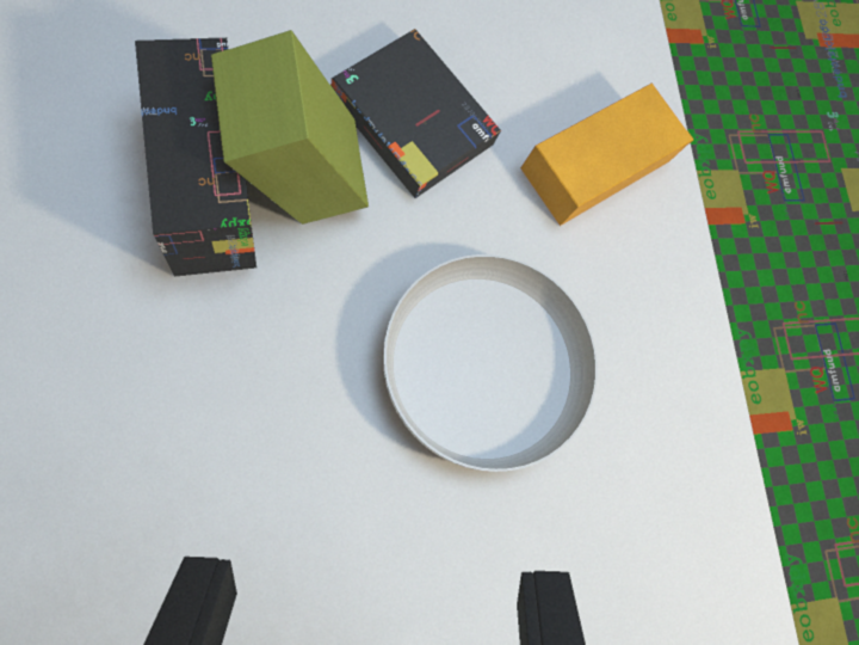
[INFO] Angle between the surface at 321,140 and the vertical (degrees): 24 degrees
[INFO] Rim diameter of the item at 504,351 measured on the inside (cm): 10.2 cm
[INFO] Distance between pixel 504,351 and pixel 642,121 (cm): 14.6 cm
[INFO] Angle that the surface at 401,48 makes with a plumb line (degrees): 90 degrees
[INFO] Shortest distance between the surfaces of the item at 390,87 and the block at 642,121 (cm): 1.9 cm
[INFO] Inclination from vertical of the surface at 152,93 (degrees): 90 degrees
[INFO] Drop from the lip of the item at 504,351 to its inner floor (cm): 1.8 cm
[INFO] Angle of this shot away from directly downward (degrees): 18 degrees
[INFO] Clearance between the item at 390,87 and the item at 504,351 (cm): 4.2 cm
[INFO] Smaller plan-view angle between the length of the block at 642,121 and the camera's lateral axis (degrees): 33 degrees
